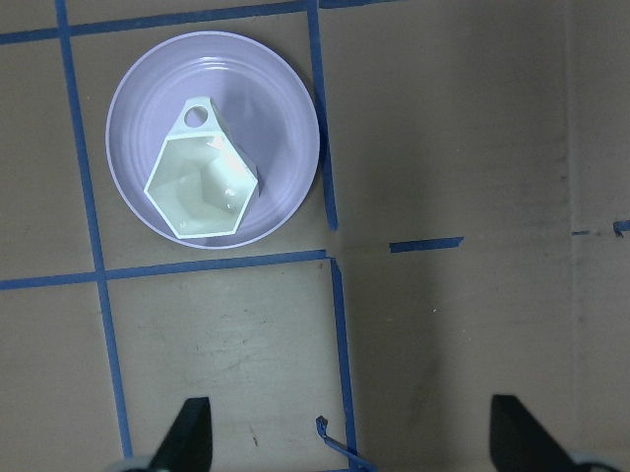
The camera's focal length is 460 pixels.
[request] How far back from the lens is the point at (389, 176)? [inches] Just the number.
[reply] 17.7
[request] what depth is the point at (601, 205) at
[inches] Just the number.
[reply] 17.7
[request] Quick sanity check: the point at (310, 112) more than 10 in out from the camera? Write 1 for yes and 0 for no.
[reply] 1
